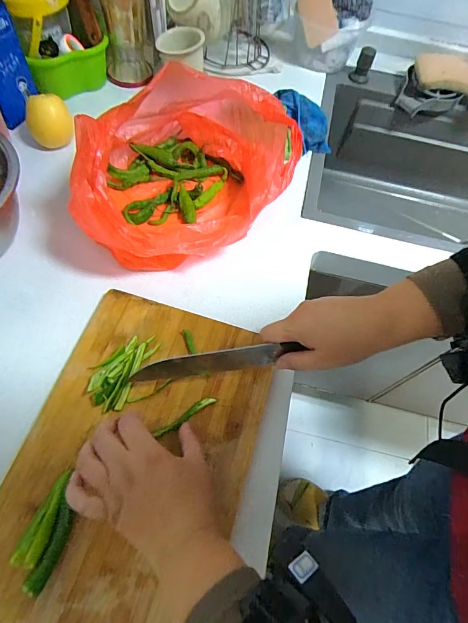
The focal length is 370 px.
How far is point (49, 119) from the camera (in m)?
0.54
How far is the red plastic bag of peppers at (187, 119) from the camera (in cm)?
49.2
